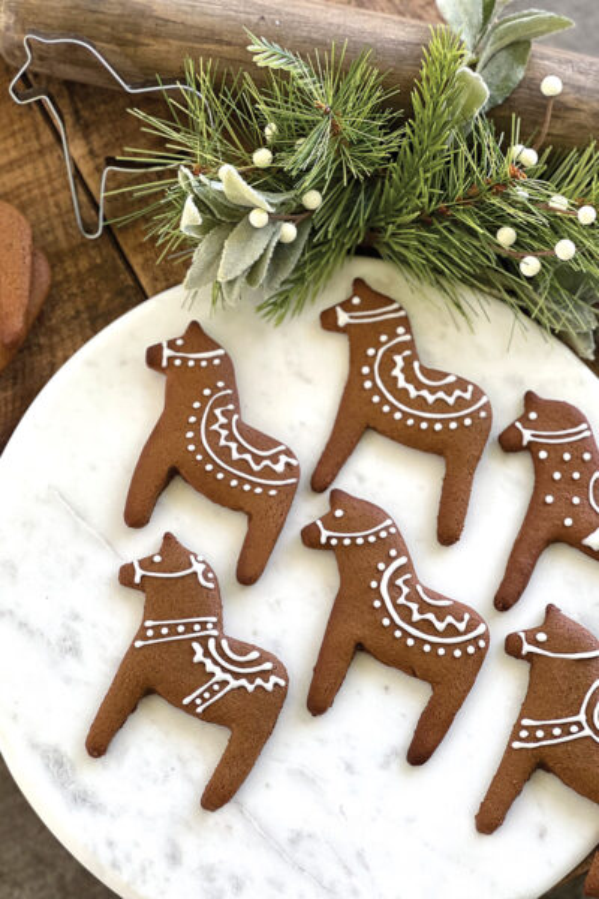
Query: Please work out how wide the brown baked cookie at (193, 666) is.
A: 4.2 inches
B: 1.5 inches
C: 2.5 inches
Result: C: 2.5 inches
Query: Quick one: depth of the lamb's ear leaf at (286, 258)?
A: 9.1 inches
B: 24.1 inches
C: 14.8 inches
Result: B: 24.1 inches
Query: Tell me how long the lamb's ear leaf at (286, 258) is, end to end.
A: 1.2 inches
B: 0.7 inches
Result: A: 1.2 inches
